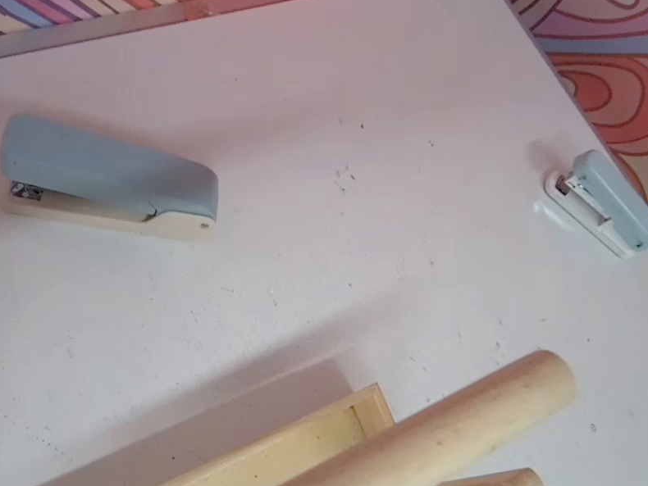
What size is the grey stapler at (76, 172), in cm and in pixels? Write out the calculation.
True size ≈ 14.4 cm
Opposite edges: (0, 160), (217, 195)
Size in pixels = √((217 - 0)² + (195 - 160)²) = 220 px
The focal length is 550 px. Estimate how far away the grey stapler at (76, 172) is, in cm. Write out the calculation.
Distance = focal length × true size / size in pixels = 550 × 14.4 / 220 = 36.0 cm
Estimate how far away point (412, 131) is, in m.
0.53
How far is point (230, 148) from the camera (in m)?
0.47
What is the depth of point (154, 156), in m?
0.38
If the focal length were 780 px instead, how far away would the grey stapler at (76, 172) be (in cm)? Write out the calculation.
Distance = focal length × true size / size in pixels = 780 × 14.4 / 220 = 51.1 cm
